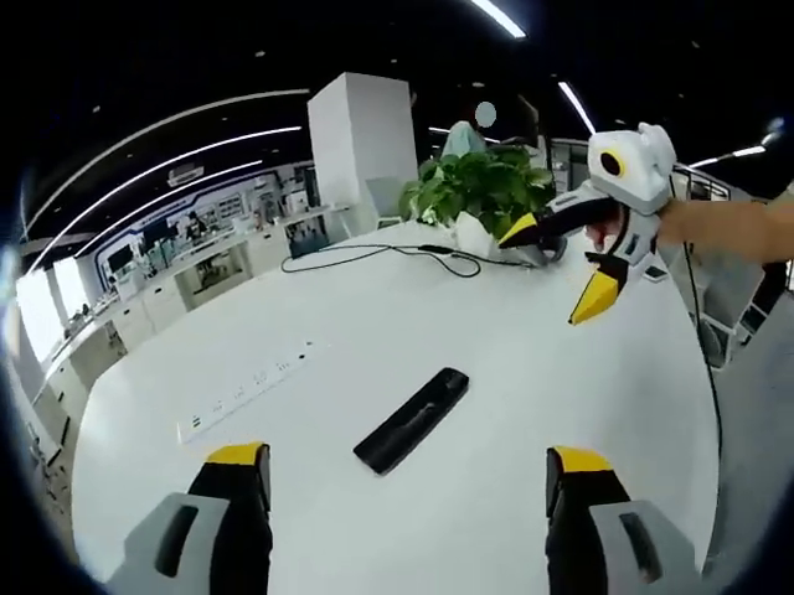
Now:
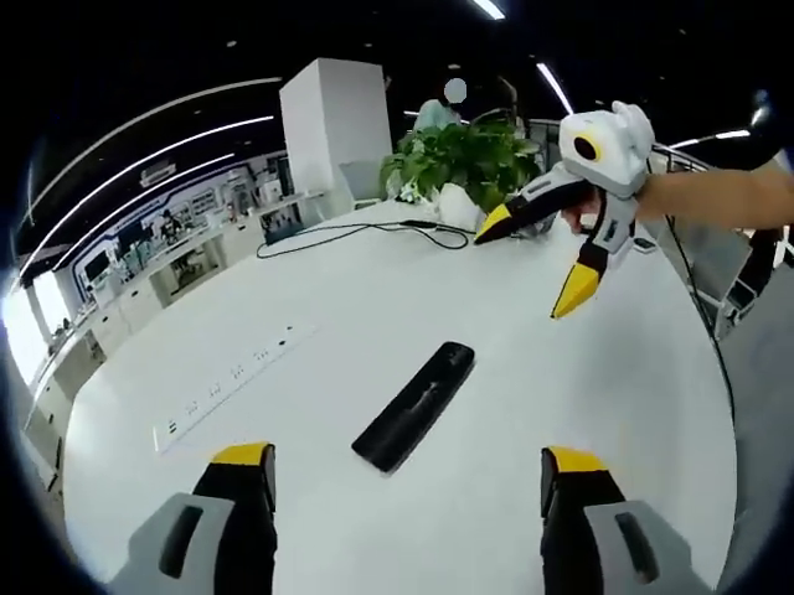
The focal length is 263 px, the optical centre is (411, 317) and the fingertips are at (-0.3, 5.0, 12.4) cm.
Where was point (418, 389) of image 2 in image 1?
[415, 407]
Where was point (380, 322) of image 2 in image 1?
[390, 344]
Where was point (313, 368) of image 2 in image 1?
[327, 381]
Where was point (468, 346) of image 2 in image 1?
[463, 373]
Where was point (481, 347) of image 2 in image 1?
[480, 370]
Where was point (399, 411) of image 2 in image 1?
[398, 424]
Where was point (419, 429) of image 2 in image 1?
[413, 439]
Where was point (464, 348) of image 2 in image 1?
[459, 375]
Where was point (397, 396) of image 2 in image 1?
[398, 410]
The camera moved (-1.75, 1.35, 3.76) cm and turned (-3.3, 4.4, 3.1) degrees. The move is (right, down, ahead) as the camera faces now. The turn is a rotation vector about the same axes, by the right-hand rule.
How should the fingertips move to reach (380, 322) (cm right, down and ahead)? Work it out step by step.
Match in image 1: (390, 344)
Lens distortion: small
With the camera's turn undone = (390, 344) rotated by (3.3, -4.4, -3.1) degrees = (371, 331)
Shift in x = 371 - 380 = -9 px, too small to triangulate
Depth by eye ~ 34.7 cm
Right of the camera = (x - centre x) * depth / focal length = (380 - 411) * 34.7 / 263 = -4.1 cm
Down from the camera = (y - centre y) * depth / focal length = (322 - 317) * 34.7 / 263 = 0.7 cm
From the fingertips = (right, down, depth) - fingertips = (-4.1, 0.7, 34.7) - (-0.3, 5.0, 12.4) = (-3.8, -4.3, 22.3) cm
Between the fingers? no
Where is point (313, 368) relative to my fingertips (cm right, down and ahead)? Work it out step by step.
Match in image 1: (327, 381)
Lens distortion: small
With the camera's turn undone = (327, 381) rotated by (3.3, -4.4, -3.1) degrees = (309, 372)
Shift in x = 309 - 313 = -4 px, too small to triangulate
Depth by eye ~ 28.7 cm
Right of the camera ~ -11.5 cm
Down from the camera ~ 5.9 cm
From the fingertips = (right, down, depth) - fingertips = (-11.5, 5.9, 28.7) - (-0.3, 5.0, 12.4) = (-11.2, 0.9, 16.3) cm
Between the fingers? no
